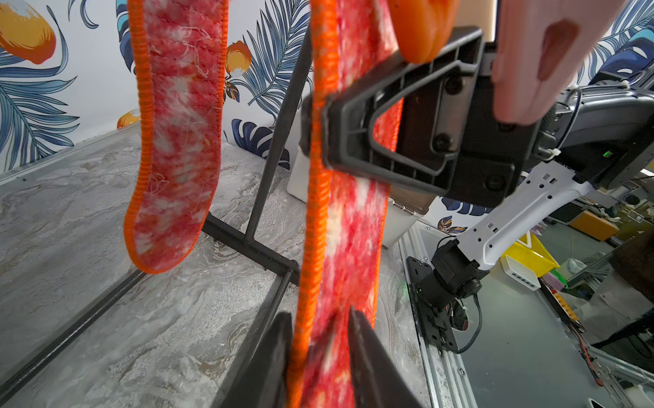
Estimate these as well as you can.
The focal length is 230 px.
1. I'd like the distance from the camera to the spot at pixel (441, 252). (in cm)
47.9
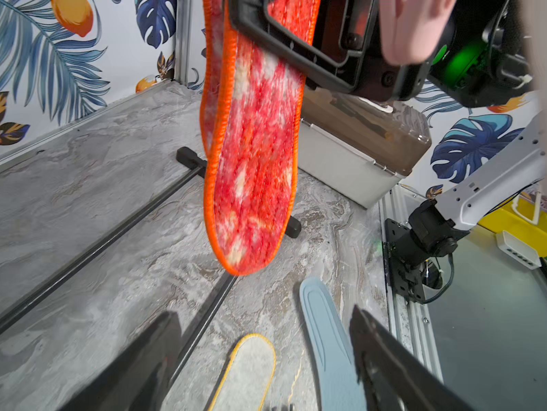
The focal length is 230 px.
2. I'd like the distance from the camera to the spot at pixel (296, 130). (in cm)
15.6
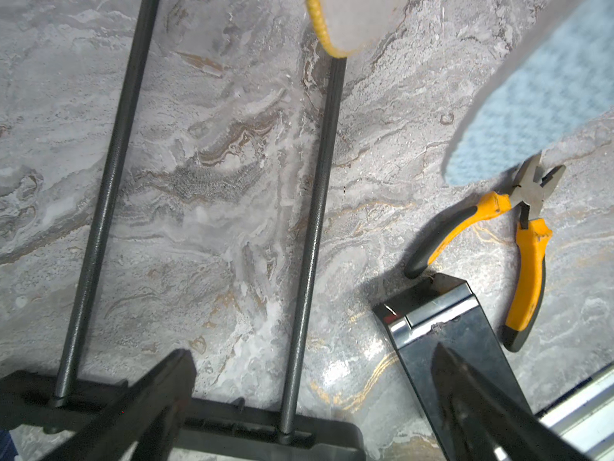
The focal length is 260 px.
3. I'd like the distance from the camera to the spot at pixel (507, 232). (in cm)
23.1
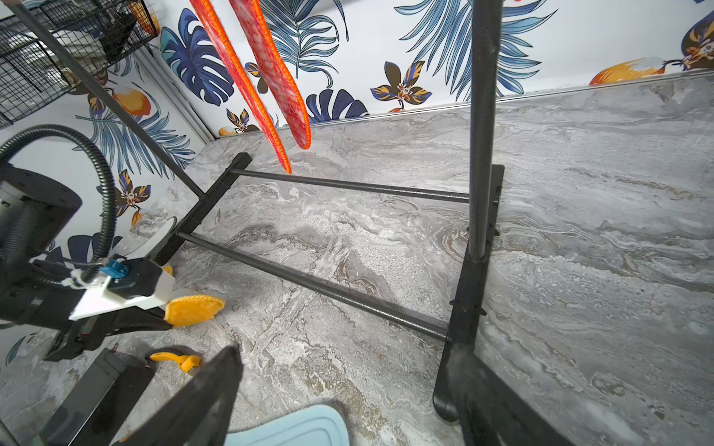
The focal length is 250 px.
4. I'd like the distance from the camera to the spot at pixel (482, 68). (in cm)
15.1
